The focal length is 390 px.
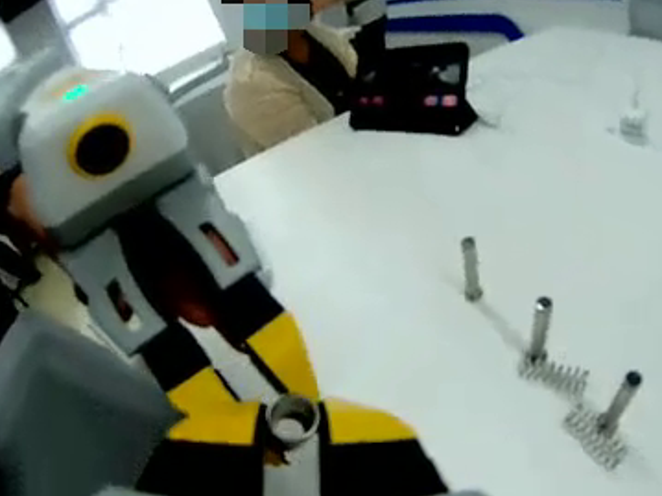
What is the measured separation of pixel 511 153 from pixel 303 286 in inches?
12.23

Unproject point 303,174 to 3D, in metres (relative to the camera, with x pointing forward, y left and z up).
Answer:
(0.595, 0.043, 0.115)

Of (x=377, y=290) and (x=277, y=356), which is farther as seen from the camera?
(x=377, y=290)

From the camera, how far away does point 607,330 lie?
0.754 feet

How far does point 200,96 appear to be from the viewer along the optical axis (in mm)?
1015

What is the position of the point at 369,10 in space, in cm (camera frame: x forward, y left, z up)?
(219.4, -28.8, 155.0)

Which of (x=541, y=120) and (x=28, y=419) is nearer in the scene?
(x=28, y=419)

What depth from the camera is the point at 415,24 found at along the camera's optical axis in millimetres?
3117

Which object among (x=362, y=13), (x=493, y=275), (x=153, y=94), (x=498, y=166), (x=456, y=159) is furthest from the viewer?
(x=362, y=13)

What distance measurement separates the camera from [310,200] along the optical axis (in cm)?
52.0

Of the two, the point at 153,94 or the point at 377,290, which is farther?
the point at 377,290

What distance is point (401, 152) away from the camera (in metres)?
0.548

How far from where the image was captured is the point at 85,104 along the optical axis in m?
0.109

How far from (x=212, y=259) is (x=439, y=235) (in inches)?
10.89

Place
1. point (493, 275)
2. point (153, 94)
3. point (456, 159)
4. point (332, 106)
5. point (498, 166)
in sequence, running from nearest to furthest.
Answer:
1. point (153, 94)
2. point (493, 275)
3. point (498, 166)
4. point (456, 159)
5. point (332, 106)

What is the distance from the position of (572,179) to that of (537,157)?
0.223 ft

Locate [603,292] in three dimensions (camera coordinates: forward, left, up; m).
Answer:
(0.255, -0.221, -0.039)

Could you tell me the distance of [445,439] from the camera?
0.221 meters

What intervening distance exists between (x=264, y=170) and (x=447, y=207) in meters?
0.357

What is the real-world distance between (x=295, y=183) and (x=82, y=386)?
1.362 ft

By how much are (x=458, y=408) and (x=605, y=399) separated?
105mm

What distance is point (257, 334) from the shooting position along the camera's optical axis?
0.139m

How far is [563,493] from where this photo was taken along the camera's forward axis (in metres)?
0.162
